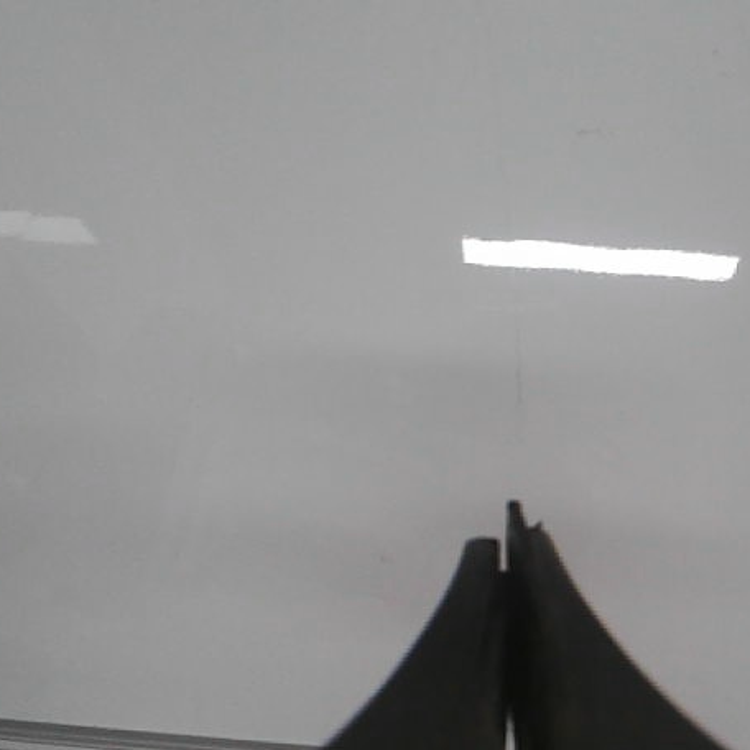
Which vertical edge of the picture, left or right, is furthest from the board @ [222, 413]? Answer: right
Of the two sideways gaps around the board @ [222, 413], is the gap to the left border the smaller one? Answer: yes
